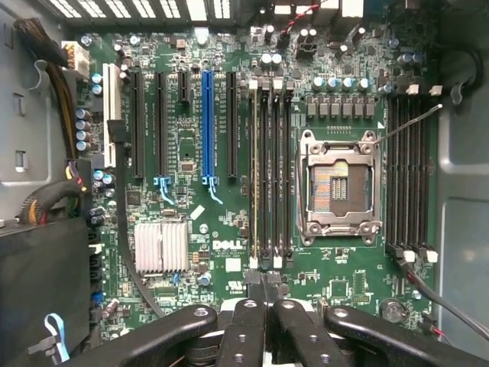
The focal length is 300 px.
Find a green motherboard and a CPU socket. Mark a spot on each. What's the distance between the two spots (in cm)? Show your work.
Green motherboard: at (333, 269), depth ≈ 27.4 cm
CPU socket: at (338, 176), depth ≈ 26.7 cm
Difference in the image plane ≈ 8.5 cm
Depth difference = 27.4 - 26.7 = 0.7 cm
Straight-line distance = sqrt(difference in the image plane^2 + depth difference^2) = sqrt(8.5^2 + 0.7^2) = 8.5 cm
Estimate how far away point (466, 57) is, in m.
0.241
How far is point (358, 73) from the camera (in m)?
0.267
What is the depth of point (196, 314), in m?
0.099
